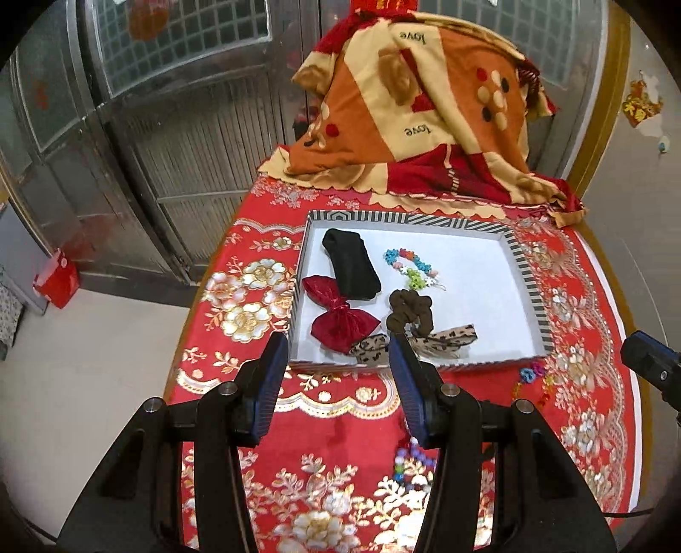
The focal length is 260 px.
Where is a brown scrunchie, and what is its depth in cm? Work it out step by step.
Position in the image: (410, 308)
Edge pixels: (392, 310), (432, 315)
Span in the image = √((432 - 392)² + (315 - 310)²) = 40 px
Physical span ≈ 4.7 cm
Depth = focal length × physical span / span in the image = 260 × 4.7 / 40 = 30.6 cm
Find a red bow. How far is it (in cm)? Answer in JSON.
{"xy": [341, 327], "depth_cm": 28.1}
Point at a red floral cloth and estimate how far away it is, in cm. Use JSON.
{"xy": [320, 484], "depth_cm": 20.3}
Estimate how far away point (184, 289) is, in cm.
132.2
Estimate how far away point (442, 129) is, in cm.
46.4
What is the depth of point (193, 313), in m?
0.309
